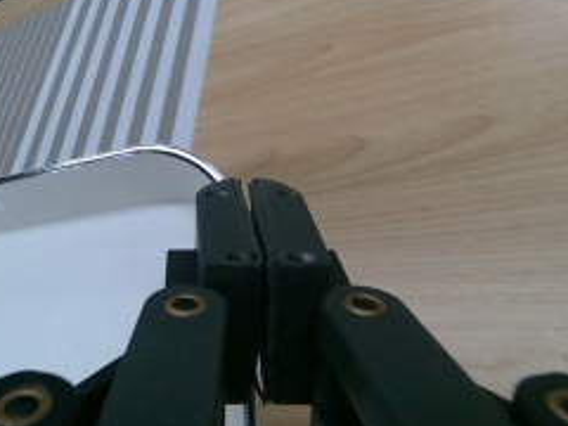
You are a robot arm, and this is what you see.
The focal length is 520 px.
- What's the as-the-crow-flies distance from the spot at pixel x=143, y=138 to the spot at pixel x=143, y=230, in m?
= 0.15
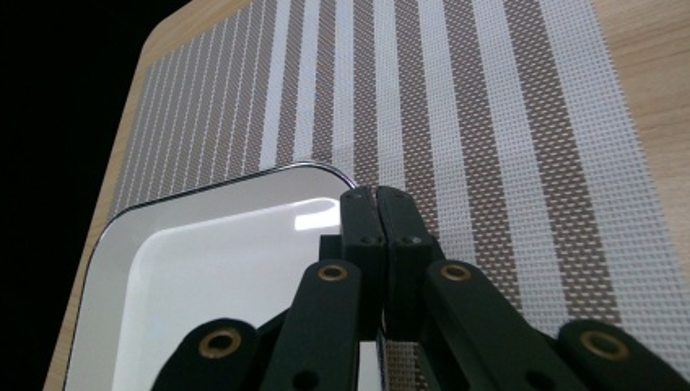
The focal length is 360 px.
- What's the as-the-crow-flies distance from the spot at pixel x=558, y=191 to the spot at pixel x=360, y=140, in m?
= 0.08
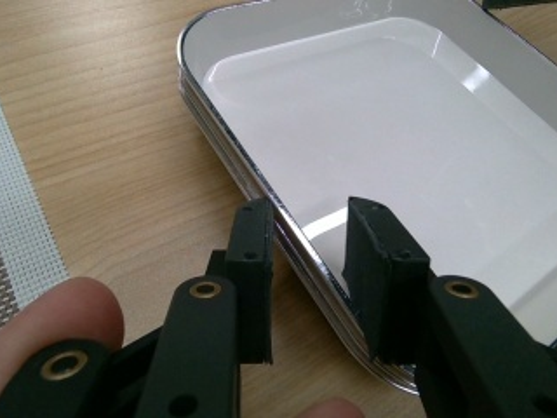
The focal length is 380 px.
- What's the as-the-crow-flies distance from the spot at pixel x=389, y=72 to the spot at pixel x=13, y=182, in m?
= 0.16
